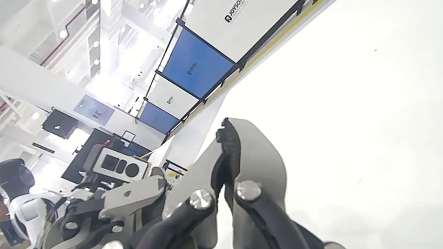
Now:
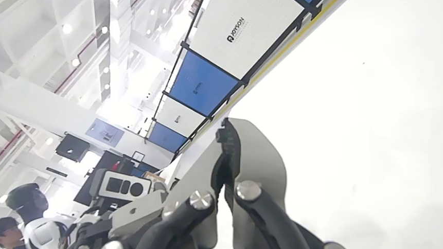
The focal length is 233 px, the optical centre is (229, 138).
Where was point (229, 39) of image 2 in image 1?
[227, 19]
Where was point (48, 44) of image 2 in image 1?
[33, 12]
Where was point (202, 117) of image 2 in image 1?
[196, 99]
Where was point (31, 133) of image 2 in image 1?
[16, 106]
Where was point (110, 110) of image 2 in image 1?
[100, 87]
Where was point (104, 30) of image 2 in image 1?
[94, 0]
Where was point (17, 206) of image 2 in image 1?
[1, 181]
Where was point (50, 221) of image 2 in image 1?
[37, 198]
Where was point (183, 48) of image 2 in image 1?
[178, 26]
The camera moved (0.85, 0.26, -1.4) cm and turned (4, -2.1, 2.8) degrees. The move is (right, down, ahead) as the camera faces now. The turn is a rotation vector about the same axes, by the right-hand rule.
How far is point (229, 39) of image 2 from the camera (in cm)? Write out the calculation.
Same point in image 1: (227, 19)
Lens distortion: small
With the camera's turn undone = (227, 19) rotated by (-4, 2.1, -2.8) degrees = (230, 39)
Disparity in x = 230 - 229 = 1 px, too small to triangulate
Estimated depth ≈ 296.2 cm
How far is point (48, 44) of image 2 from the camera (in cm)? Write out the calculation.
Same point in image 1: (33, 12)
Lens distortion: too large to triangulate
Estimated depth ≈ 584.5 cm
